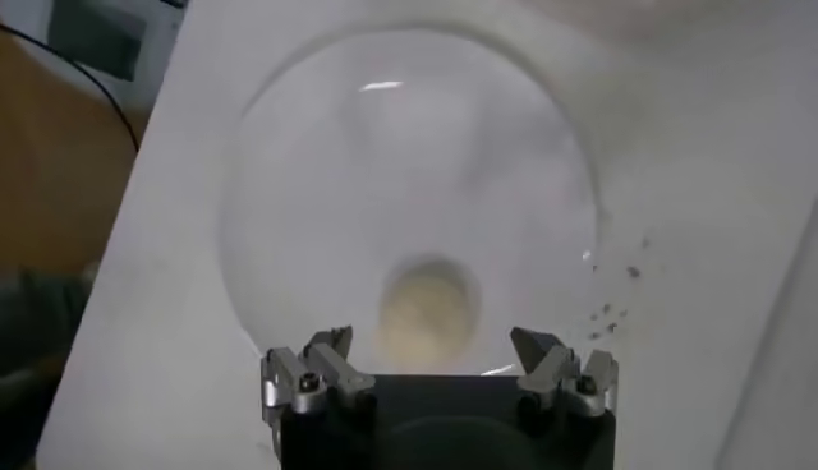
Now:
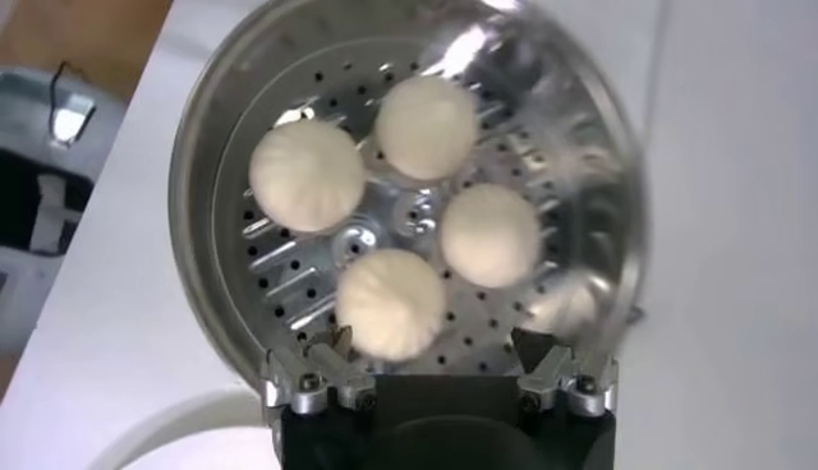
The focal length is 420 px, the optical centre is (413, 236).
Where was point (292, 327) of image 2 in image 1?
out of view
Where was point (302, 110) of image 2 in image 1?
out of view
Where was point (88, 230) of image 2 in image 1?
out of view
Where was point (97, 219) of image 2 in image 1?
out of view
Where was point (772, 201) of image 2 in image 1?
out of view
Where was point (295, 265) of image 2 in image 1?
out of view
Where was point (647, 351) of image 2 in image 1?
out of view
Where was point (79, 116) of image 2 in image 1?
out of view
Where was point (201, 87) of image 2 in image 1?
out of view
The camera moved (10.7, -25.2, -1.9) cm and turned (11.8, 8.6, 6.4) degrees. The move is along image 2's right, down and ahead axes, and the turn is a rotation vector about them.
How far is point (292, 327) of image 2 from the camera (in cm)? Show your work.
Match in image 1: out of view, so can't triangulate
Depth by eye ≈ 28.5 cm
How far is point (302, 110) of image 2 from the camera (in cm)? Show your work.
Match in image 1: out of view, so can't triangulate
Depth by eye ≈ 30.6 cm
